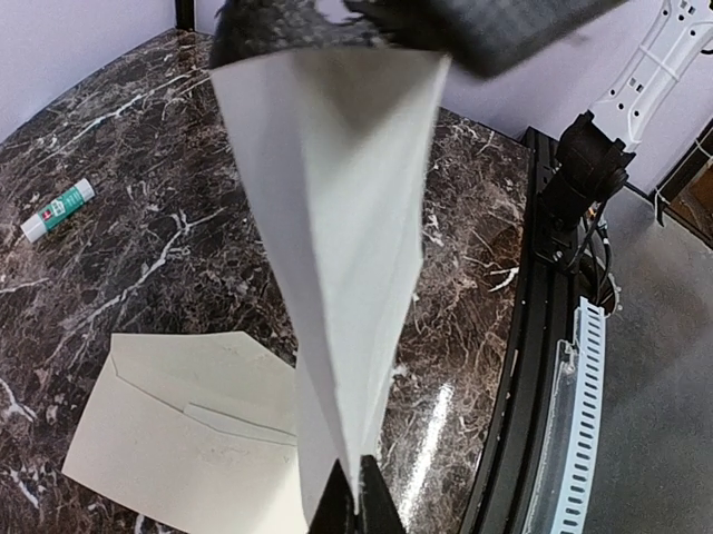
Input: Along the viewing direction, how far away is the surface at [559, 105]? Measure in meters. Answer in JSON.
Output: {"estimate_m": 0.539}
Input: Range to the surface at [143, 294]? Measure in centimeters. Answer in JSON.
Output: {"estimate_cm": 30.4}
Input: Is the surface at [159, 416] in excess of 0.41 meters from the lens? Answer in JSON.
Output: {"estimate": false}
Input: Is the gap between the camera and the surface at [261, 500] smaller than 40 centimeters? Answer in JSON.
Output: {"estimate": true}
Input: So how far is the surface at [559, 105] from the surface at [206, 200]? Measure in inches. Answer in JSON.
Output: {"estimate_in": 22.5}
